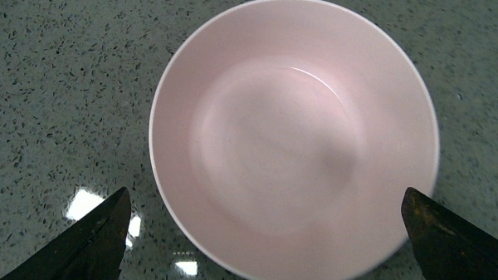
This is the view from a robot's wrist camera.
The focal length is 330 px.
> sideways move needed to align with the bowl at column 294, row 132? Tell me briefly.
Just about 25 mm right.
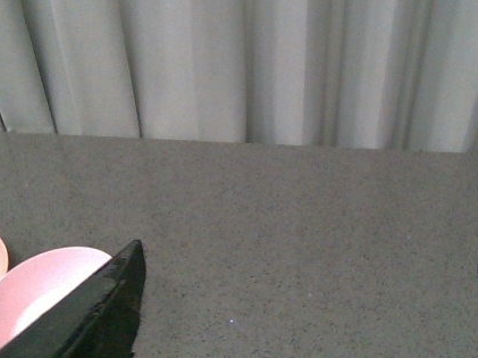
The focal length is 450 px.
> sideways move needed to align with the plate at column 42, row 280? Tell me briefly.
Just about 231 mm left.
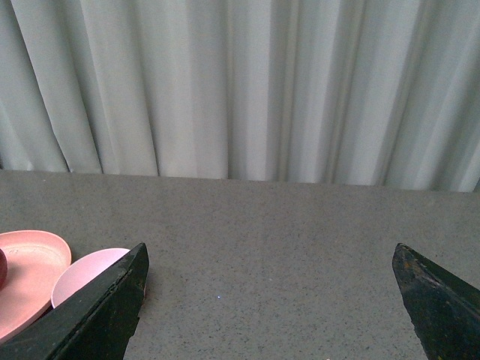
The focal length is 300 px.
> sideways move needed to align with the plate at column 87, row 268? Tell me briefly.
Just about 236 mm left.
